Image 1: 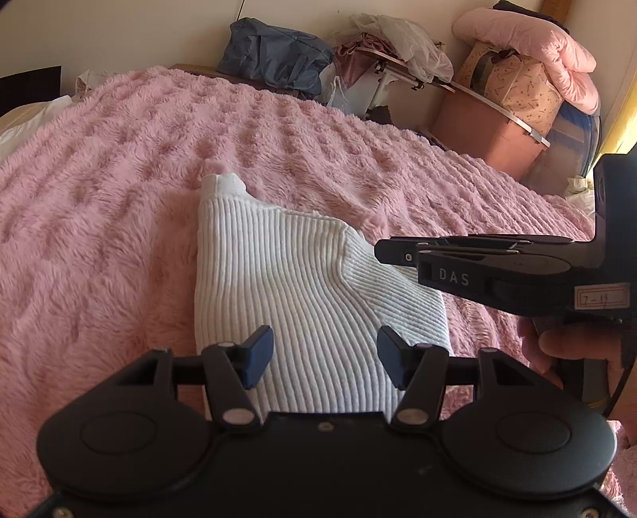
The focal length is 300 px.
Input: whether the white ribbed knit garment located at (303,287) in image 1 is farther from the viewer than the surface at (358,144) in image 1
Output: no
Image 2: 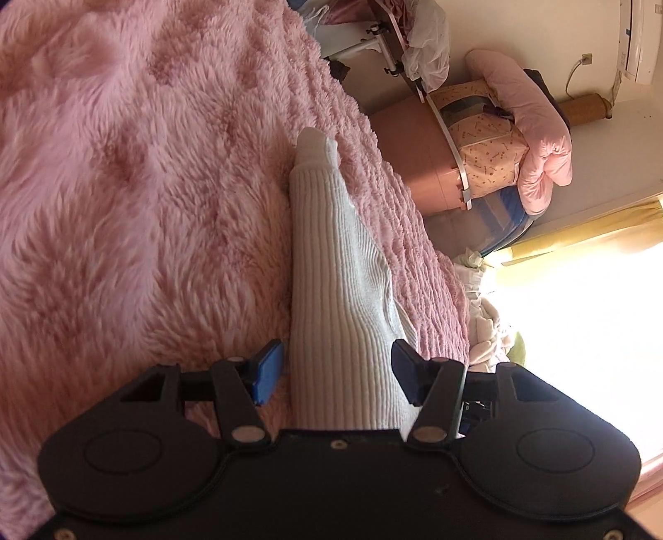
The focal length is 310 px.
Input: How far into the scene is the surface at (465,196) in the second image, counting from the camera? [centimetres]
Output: roughly 136.7cm
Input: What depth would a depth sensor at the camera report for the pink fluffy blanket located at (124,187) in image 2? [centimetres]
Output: roughly 9.5cm
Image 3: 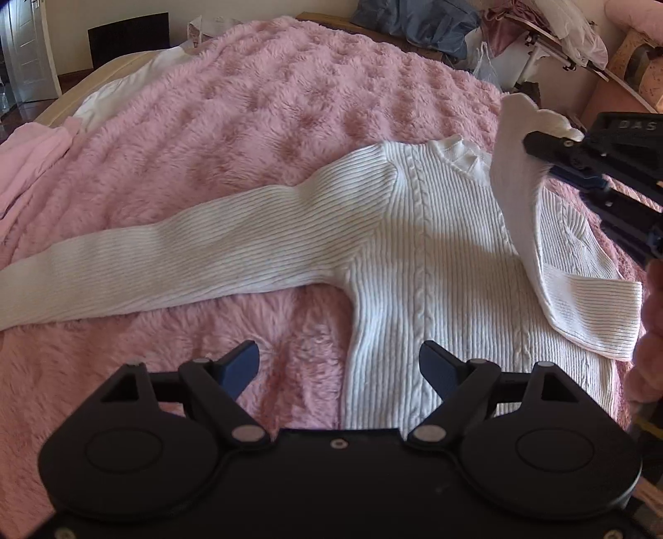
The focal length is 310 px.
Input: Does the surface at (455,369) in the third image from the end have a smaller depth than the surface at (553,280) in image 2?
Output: yes
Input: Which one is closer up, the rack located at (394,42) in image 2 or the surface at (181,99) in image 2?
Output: the surface at (181,99) in image 2
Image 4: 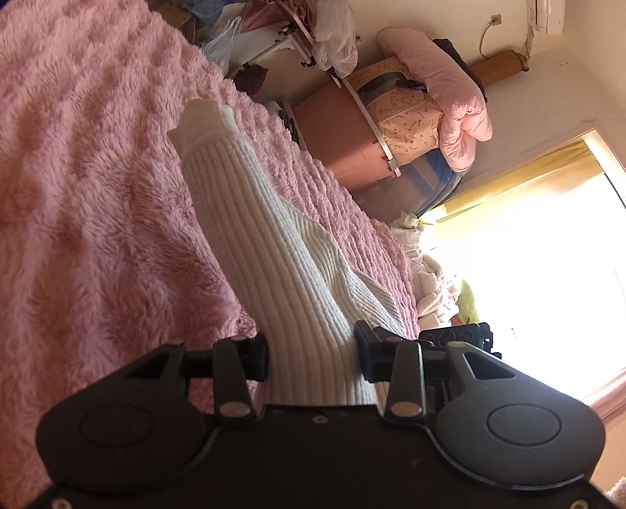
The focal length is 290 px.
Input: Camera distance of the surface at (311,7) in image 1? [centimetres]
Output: roughly 113.3cm
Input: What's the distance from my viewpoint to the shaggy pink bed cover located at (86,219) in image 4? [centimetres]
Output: roughly 17.7cm
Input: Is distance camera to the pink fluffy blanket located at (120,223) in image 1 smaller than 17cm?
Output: no
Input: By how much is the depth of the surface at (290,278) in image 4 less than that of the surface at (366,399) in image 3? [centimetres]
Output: 9.8cm
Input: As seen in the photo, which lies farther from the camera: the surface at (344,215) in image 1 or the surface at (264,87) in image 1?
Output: the surface at (264,87) in image 1
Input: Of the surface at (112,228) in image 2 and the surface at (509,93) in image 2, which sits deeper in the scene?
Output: the surface at (509,93) in image 2
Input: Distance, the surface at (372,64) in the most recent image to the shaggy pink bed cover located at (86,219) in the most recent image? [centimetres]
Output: roughly 170.7cm
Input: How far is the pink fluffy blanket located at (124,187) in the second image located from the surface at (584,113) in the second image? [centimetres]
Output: roughly 240.8cm
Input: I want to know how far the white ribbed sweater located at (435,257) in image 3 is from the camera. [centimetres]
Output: roughly 27.9cm
